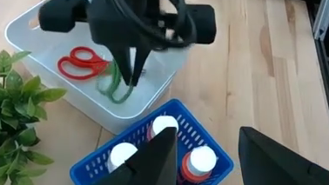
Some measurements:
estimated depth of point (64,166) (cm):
35.7
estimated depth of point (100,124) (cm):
37.7
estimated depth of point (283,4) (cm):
57.7
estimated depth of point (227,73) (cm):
46.5
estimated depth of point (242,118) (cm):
42.8
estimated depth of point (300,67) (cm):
49.9
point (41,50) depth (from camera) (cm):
40.5
